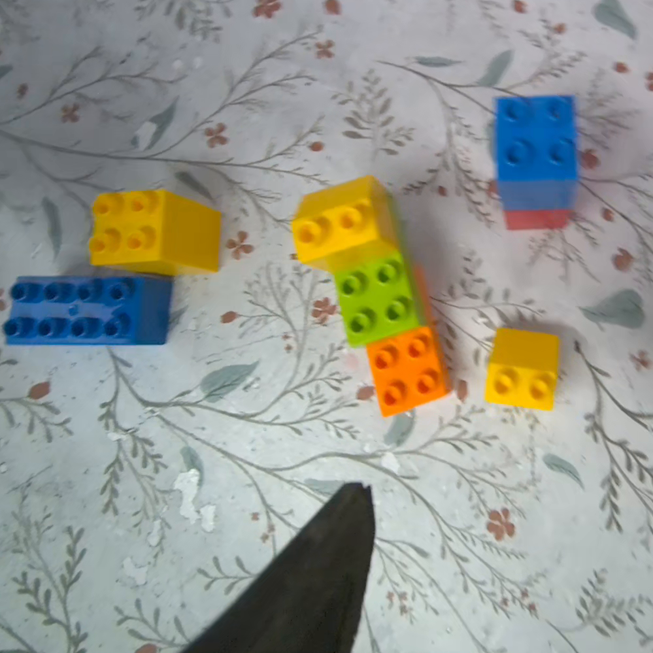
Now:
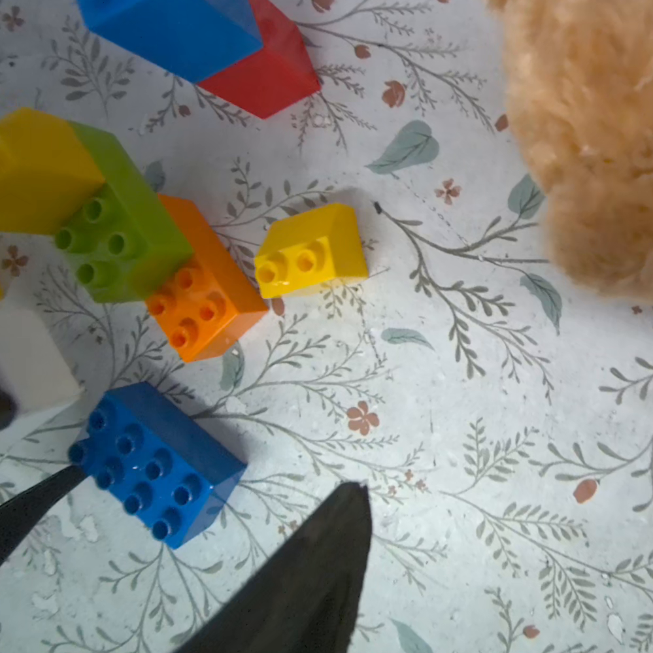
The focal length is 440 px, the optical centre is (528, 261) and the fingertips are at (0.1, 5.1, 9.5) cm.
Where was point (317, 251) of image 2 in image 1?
[547, 384]
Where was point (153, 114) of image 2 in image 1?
[414, 182]
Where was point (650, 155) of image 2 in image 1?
out of view
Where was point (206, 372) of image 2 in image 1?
[375, 420]
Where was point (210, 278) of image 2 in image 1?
[433, 356]
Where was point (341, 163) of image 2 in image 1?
[559, 296]
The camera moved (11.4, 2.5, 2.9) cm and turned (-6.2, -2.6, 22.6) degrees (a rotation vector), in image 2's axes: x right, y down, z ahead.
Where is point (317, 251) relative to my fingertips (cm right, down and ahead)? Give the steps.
Same point in image 1: (547, 384)
Lens distortion: small
Corrected for the turn = (547, 384) rotated by (6.2, 2.6, -22.6) degrees = (602, 316)
Shift in x = 602 − 317 = 285 px
Pixels from centre = 602 − 528 = 74 px
Depth = (focal length × move right − pixels from centre × move ahead) ÷ shift = (440 × 11.4 − 74 × 2.9) ÷ 285 = (5016 − 214.6) ÷ 285 = 4801.4 ÷ 285 = 16.8 cm
Right of the camera = (x − centre x) × depth ÷ focal length = (317 − 528) × 16.8 ÷ 440 = -8.1 cm
Down from the camera = (y − centre y) × depth ÷ focal length = (251 − 261) × 16.8 ÷ 440 = -0.4 cm
Offset = (right, down, depth) − fingertips = (-8.1, -0.4, 16.8) − (0.1, 5.1, 9.5) = (-8.2, -5.5, 7.3) cm
Between the fingers? no
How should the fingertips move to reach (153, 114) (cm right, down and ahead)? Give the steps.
Same point in image 1: (414, 182)
Lens distortion: small
Corrected for the turn = (414, 182) rotated by (6.2, 2.6, -22.6) degrees = (402, 181)
Shift in x = 402 − 153 = 249 px
Pixels from centre = 402 − 528 = -126 px
Depth = (focal length × move right − pixels from centre × move ahead) ÷ shift = (440 × 11.4 − (-126) × 2.9) ÷ 249 = (5016 − (-365.4)) ÷ 249 = 5381.4 ÷ 249 = 21.6 cm
Right of the camera ≈ -18.5 cm
Down from the camera ≈ -6.7 cm
Offset = (right, down, depth) − fingertips = (-18.5, -6.7, 21.6) − (0.1, 5.1, 9.5) = (-18.6, -11.8, 12.1) cm
Between the fingers? no
